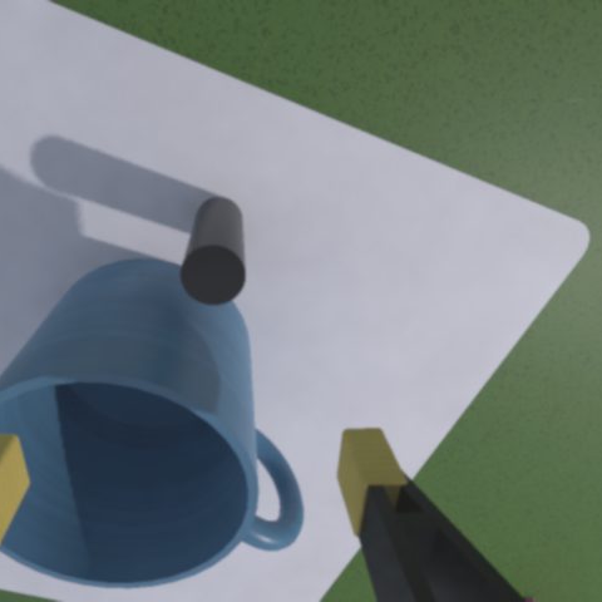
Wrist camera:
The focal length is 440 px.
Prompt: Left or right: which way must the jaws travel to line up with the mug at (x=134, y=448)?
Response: left

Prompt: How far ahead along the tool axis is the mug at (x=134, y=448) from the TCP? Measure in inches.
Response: 3.0 inches

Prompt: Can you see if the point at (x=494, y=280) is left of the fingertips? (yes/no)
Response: no

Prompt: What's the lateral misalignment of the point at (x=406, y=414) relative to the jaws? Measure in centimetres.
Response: 9.9 centimetres to the right

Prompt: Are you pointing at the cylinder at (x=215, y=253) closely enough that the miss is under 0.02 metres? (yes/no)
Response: no

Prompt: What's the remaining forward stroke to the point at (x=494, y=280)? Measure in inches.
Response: 3.4 inches

